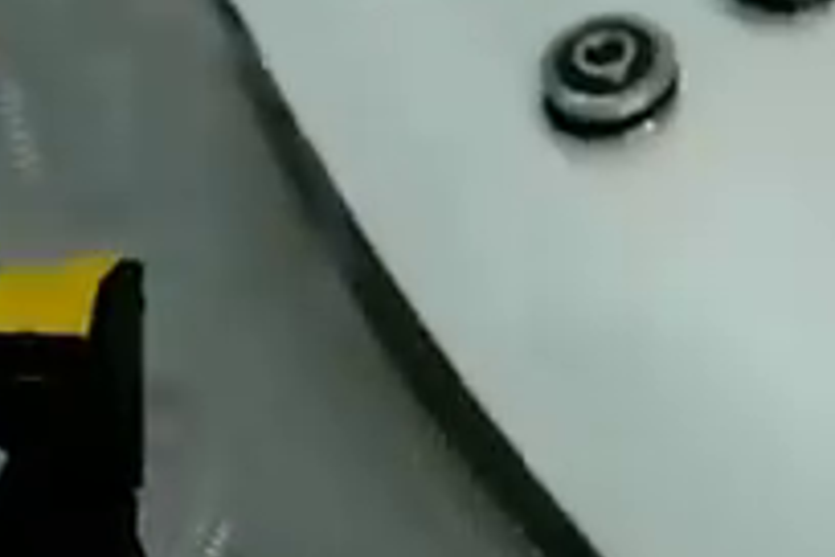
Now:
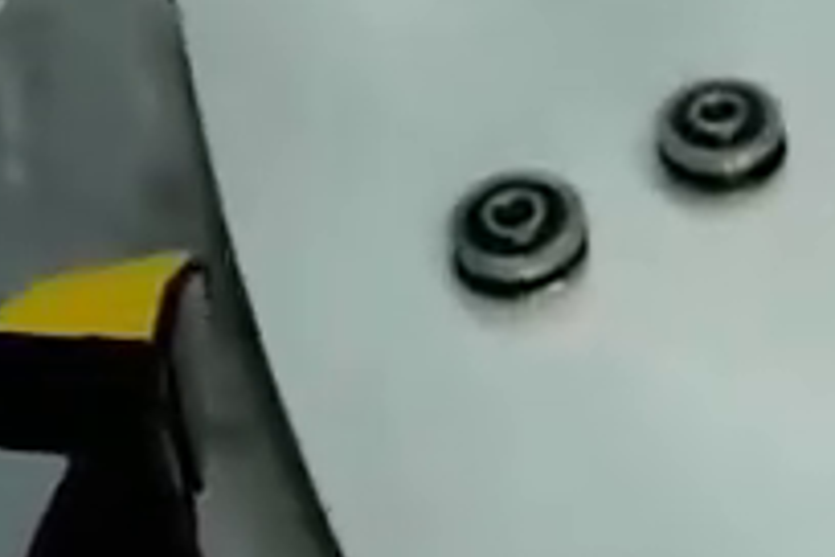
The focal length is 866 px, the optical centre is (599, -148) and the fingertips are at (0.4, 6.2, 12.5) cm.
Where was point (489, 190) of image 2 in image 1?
[576, 34]
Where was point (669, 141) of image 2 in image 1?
out of view
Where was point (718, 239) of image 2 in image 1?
[794, 61]
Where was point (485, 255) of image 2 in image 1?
[579, 96]
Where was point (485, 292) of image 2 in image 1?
[580, 133]
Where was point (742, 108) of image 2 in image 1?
out of view
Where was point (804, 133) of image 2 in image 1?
out of view
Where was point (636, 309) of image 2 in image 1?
[725, 137]
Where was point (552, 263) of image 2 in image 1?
[647, 98]
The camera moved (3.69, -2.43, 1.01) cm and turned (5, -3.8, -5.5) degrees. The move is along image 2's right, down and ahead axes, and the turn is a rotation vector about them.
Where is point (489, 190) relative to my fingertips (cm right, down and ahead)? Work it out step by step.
Match in image 1: (576, 34)
Lens distortion: large, but it has little effect on this depth
Corrected for the turn = (576, 34) rotated by (-5, 3.8, 5.5) degrees = (612, 114)
Shift in x = 612 - 489 = 123 px
Pixels from centre = 612 - 599 = 13 px
Depth = (focal length * move right - pixels from centre * move ahead) / shift = (866 * 3.69 - 13 * 1.01) / 123 = (3195.54 - 13.13) / 123 = 3182.41 / 123 = 25.9 cm
Right of the camera: about -3.5 cm
Down from the camera: about 10.7 cm
From the fingertips = (right, down, depth) - fingertips = (-3.5, 10.7, 25.9) - (0.4, 6.2, 12.5) = (-3.9, 4.5, 13.4) cm
Between the fingers? no
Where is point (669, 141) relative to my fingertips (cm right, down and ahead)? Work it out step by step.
Match in image 1: out of view, so can't triangulate
Depth: about 26.7 cm
Right of the camera: about 2.2 cm
Down from the camera: about 9.3 cm
From the fingertips = (right, down, depth) - fingertips = (2.2, 9.3, 26.7) - (0.4, 6.2, 12.5) = (1.8, 3.1, 14.2) cm
Between the fingers? no
